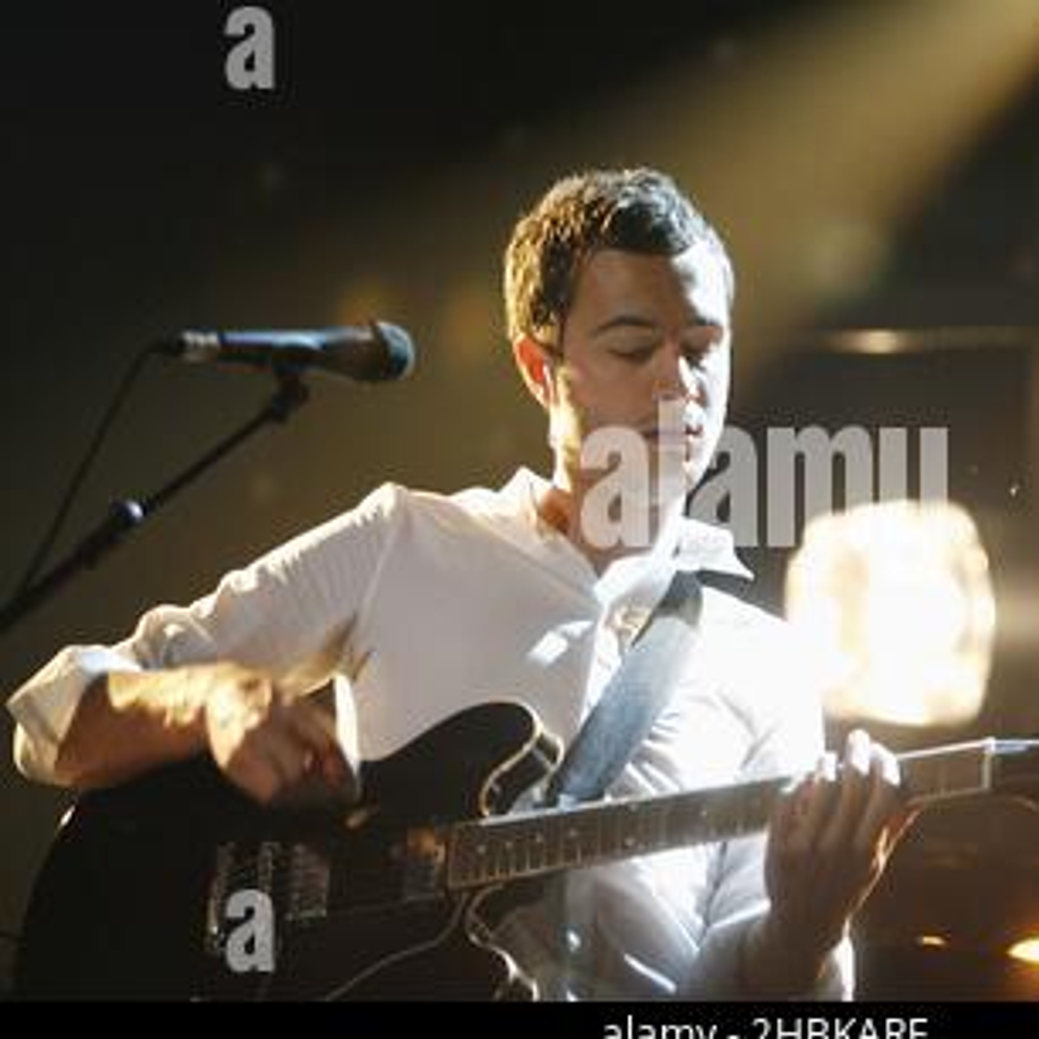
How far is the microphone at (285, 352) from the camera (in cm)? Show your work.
Opposite edges: (157, 352), (415, 352)
True span across the line of sight ≈ 34.5 cm
Span in pixels = 415 - 157 = 258 px
Focal length ≈ 4260 px
Depth = focal length * true span / span in pixels = 4260 * 34.5 / 258 = 569.7 cm
